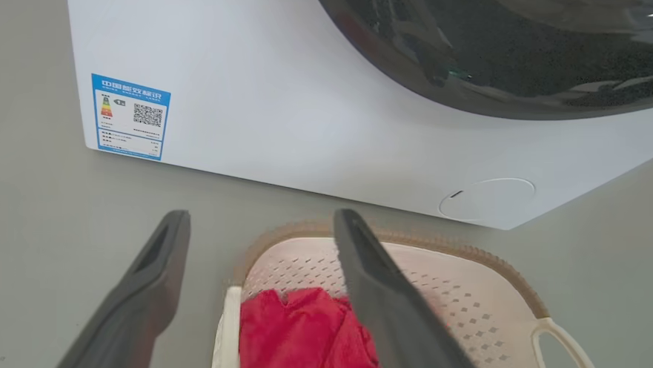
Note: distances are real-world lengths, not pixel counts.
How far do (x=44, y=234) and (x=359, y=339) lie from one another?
0.33 meters

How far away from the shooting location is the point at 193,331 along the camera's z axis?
34.7 centimetres

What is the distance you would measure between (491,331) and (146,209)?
0.41 metres

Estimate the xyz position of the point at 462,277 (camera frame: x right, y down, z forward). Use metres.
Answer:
(0.151, 0.106, 0.433)

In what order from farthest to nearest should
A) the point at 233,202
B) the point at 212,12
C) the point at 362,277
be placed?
the point at 233,202
the point at 212,12
the point at 362,277

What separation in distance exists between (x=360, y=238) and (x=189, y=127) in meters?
0.32

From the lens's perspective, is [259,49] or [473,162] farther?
[473,162]

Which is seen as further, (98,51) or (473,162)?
(473,162)

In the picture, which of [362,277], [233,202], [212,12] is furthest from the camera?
[233,202]

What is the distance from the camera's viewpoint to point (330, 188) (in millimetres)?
490

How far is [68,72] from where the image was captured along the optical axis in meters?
0.42

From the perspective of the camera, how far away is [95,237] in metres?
0.34

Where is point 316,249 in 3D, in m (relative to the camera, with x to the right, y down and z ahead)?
(-0.011, 0.065, 0.360)

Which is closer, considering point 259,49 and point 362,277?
point 362,277

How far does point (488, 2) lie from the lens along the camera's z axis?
0.27m

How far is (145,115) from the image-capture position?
35.7 cm

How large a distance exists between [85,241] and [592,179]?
1.898 ft

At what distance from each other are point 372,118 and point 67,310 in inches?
13.98

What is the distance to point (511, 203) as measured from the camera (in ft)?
1.74

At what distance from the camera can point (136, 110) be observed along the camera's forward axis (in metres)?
0.35

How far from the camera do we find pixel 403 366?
7.6 cm

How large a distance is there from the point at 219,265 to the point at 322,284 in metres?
0.12

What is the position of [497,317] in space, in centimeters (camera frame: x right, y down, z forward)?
(18.5, 14.6, 42.2)
